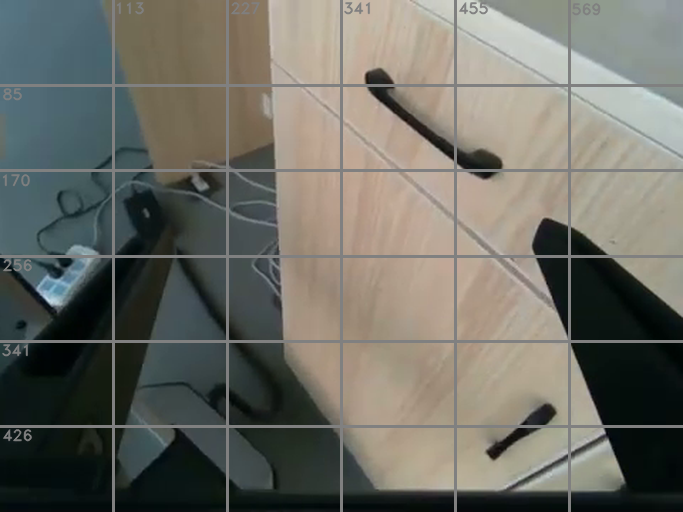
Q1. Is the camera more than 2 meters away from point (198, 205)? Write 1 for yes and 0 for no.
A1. 0

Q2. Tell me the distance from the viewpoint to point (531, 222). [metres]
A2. 0.28

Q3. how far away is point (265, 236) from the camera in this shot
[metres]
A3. 1.25

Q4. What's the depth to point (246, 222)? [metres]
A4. 1.27

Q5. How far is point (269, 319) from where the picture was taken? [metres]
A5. 1.13

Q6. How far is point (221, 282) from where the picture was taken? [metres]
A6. 1.19

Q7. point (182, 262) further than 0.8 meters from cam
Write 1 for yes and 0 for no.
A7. 1

